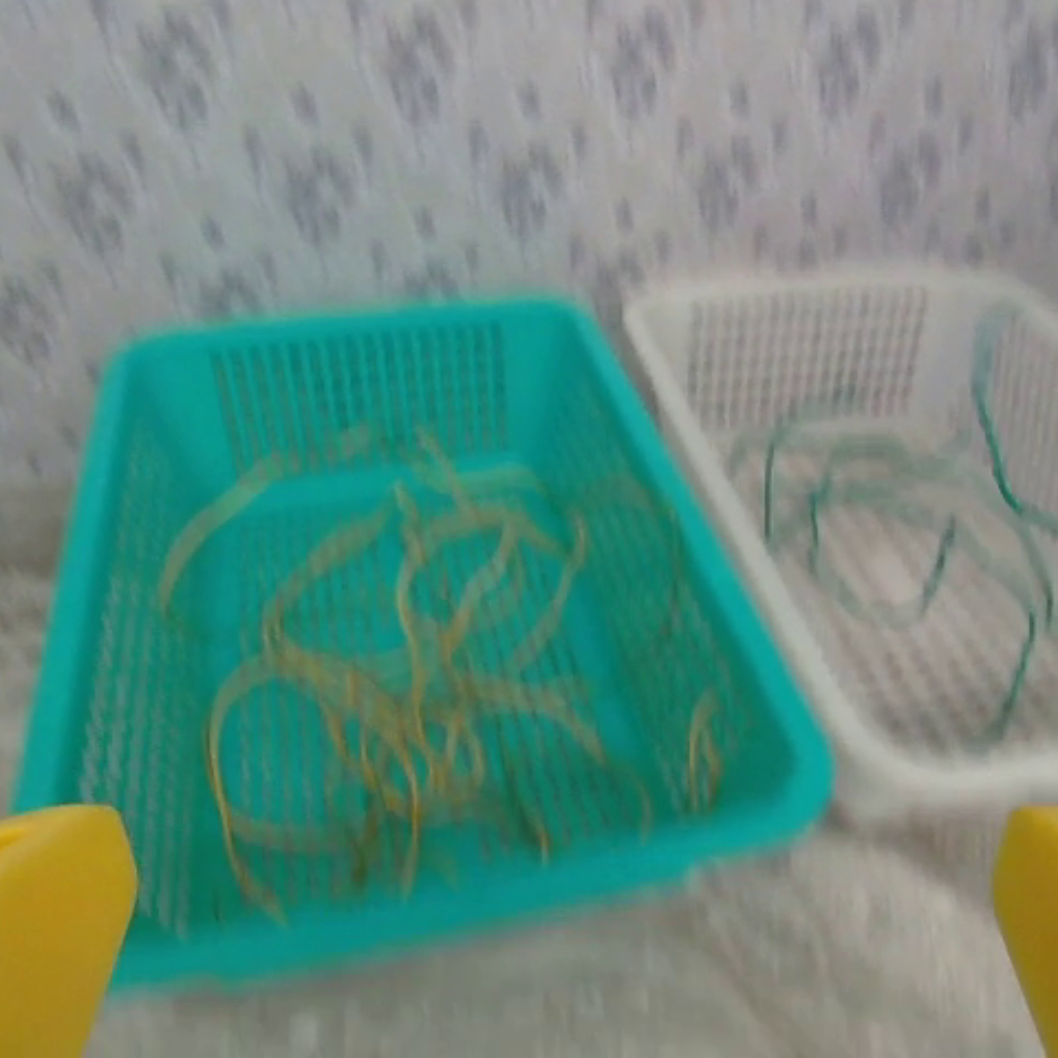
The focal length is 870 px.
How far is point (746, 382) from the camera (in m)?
0.563
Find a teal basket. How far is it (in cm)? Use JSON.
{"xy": [360, 331], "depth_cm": 49.1}
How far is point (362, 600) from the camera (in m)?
0.462
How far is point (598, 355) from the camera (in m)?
0.467
